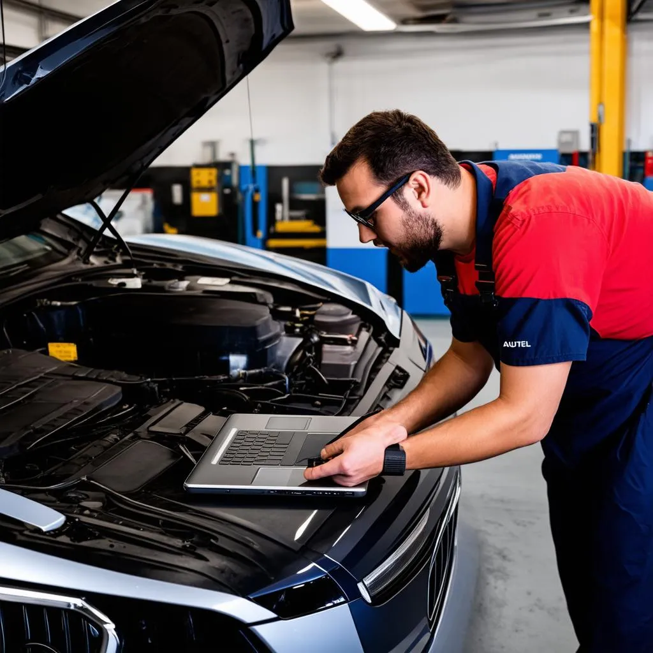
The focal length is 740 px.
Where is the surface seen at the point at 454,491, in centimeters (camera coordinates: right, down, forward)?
(30, 39, 175)

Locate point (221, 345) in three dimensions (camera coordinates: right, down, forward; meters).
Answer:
(-0.30, 0.05, 2.11)

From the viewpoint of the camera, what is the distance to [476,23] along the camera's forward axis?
629cm

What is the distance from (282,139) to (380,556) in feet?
22.0

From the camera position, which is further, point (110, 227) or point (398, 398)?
point (110, 227)

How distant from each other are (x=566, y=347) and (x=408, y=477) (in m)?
0.45

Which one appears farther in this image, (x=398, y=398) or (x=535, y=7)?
(x=535, y=7)

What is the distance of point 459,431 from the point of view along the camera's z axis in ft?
4.12

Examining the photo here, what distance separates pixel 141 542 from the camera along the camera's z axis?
1.17m

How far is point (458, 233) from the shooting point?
134cm

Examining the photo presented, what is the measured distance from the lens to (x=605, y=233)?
127 centimetres

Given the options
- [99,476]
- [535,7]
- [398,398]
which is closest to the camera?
[99,476]

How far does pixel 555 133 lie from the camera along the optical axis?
6.82m

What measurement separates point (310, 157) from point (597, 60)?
9.25 ft

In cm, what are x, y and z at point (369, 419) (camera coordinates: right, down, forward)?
(9, 19, 152)

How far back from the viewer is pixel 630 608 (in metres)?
1.42

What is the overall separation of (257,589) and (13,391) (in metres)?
0.89

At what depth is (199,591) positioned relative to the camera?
3.60 ft

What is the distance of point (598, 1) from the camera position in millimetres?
5863

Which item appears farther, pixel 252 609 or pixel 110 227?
pixel 110 227

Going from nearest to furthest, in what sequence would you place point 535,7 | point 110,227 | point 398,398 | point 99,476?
point 99,476 → point 398,398 → point 110,227 → point 535,7

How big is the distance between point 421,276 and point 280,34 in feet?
14.9

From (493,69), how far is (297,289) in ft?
16.6
